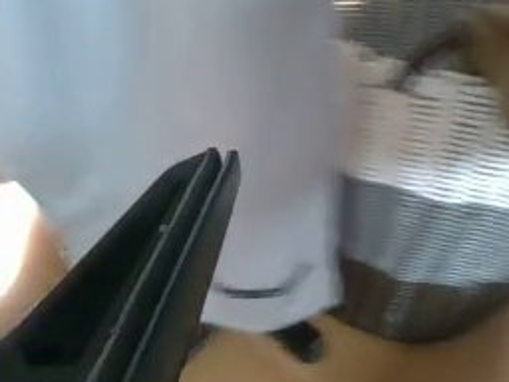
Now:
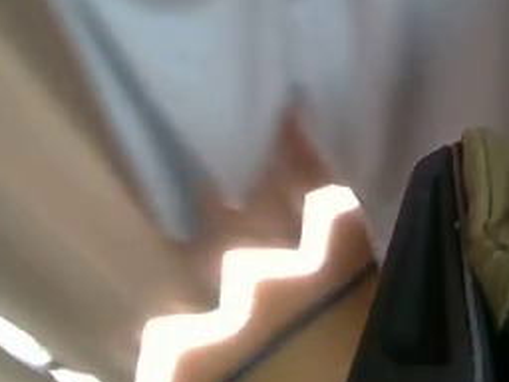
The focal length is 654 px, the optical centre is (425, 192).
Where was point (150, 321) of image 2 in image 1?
out of view
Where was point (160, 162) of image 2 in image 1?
out of view
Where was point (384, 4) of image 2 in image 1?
out of view
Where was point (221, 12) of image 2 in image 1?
out of view
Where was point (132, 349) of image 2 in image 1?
out of view
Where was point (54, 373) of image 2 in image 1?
out of view
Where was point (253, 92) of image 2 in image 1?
out of view
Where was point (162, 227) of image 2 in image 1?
out of view
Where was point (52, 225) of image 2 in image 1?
out of view
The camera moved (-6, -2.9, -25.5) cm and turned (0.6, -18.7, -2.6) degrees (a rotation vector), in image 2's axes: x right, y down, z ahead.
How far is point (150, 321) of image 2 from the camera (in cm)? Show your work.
In image 1: out of view, so can't triangulate
Depth: about 103.4 cm
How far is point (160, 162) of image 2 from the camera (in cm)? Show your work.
In image 1: out of view, so can't triangulate
Depth: about 79.8 cm
